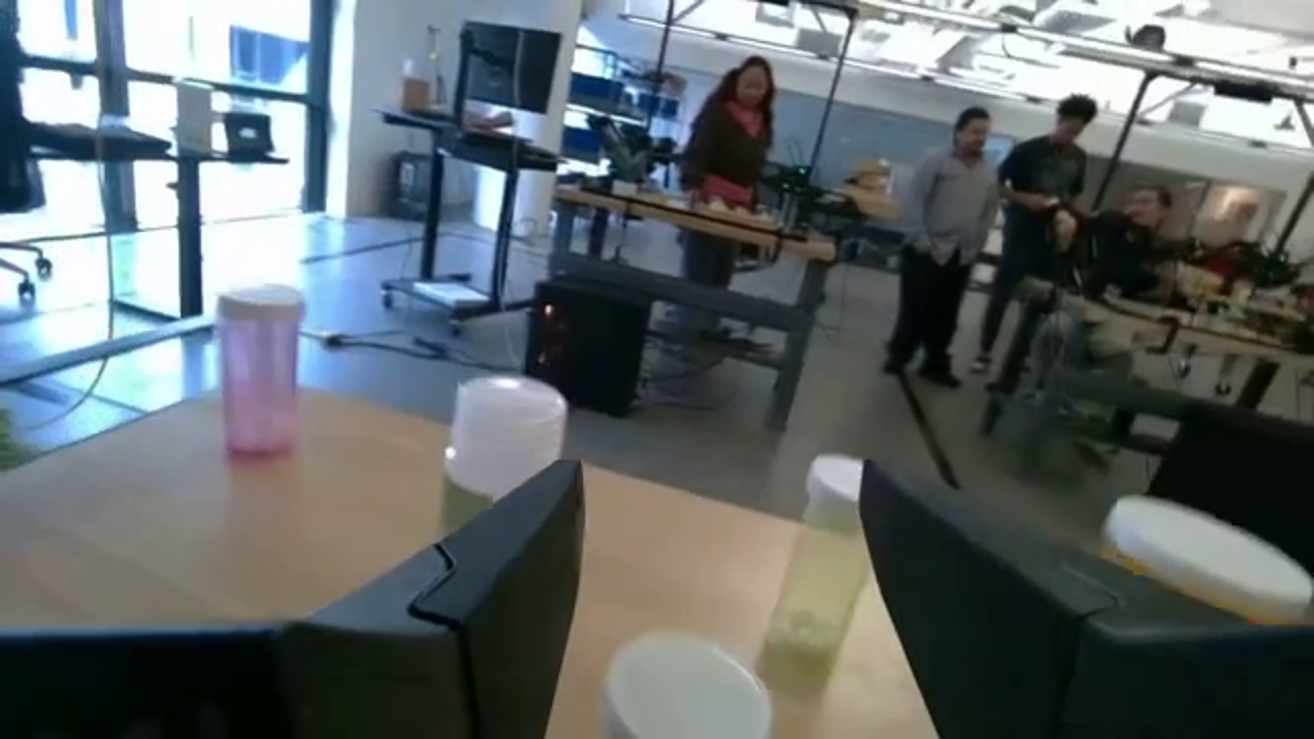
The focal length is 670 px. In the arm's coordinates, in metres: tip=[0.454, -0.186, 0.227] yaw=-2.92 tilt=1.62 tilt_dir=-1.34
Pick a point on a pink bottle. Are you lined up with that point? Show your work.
Pink bottle: pixel (261, 310)
Going straight down, the gripper lands: below the image
Error right in the image ≈ -0.152 m
Error up in the image ≈ 0.126 m
Image right, in the arm's axes = (cos(yaw), sin(yaw)) = (cos(-2.92), sin(-2.92)) = (-0.976, -0.220)
Image up, in the arm's axes = (-sin(yaw), cos(yaw)) = (0.220, -0.976)
Move = error right × image right + error up × image up = -0.152 × (-0.976, -0.220) + 0.126 × (0.220, -0.976) = (0.176, -0.090) m
New position = tip + move = (0.454, -0.186) + (0.176, -0.090) = (0.630, -0.276) m
Distance to move = √(0.176² + (-0.090)²) = 0.198 m
Lined up (within 0.02 m)? 0.198 ≥ 0.02, so no
